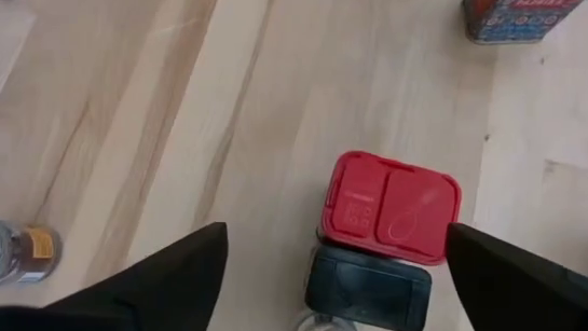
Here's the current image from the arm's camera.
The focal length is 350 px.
If you measured straight from the surface at 51,82 to the red block at 394,209 with a ruler, what would you get?
Answer: The estimated distance from the red block at 394,209 to the surface at 51,82 is 28.0 centimeters.
How far is the dark grey block at 367,288 from where the picture was taken?
Answer: From where the picture was taken, the dark grey block at 367,288 is about 16.1 centimeters away.
Guess how far the red block at 394,209 is from the lens.
Answer: By my estimate, the red block at 394,209 is 17.1 centimeters from the camera.
Are the camera and the surface at 285,226 separated by more than 20 centimeters? Answer yes or no.
Answer: Yes.
How far is the surface at 285,226 located from the dark grey block at 367,288?
Answer: The direct distance between the surface at 285,226 and the dark grey block at 367,288 works out to 9.8 centimeters.
More than 29 centimeters between the camera and the surface at 440,197? Answer yes or no.
Answer: No.
Would the surface at 248,183 be more than 10 centimeters from the camera in this shot? Answer yes or no.
Answer: Yes.
The surface at 380,270 further away than the surface at 281,98? Answer yes or no.
Answer: No.
